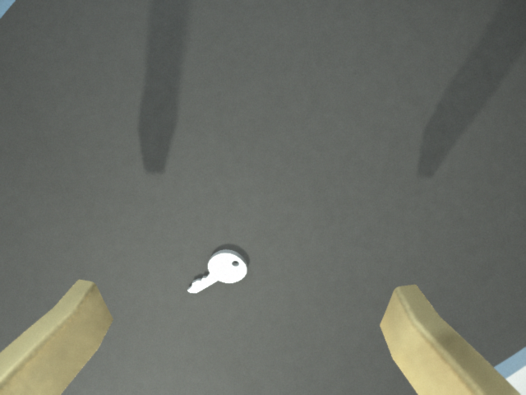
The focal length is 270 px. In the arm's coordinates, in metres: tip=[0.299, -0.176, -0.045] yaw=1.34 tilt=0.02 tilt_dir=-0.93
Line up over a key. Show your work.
Key: pixel (221, 270)
Spot straight below the gripper: (247, 246)
Error right in the picture ≈ -0.014 m
Error up in the picture ≈ -0.012 m
Picture right, in the arm's axes = (cos(yaw), sin(yaw)) = (cos(1.34), sin(1.34)) = (0.229, 0.973)
Picture up, in the arm's axes = (-sin(yaw), cos(yaw)) = (-0.973, 0.229)
Move = error right · picture right + error up · picture up = -0.014 · (0.229, 0.973) + (-0.012) · (-0.973, 0.229) = (0.008, -0.016) m
Goal = tip + move = (0.299, -0.176) + (0.008, -0.016) = (0.307, -0.192) m
Length of the move = √(0.008² + (-0.016)²) = 0.018 m
Lined up before moving (within 0.02 m)? 0.018 < 0.02, so yes
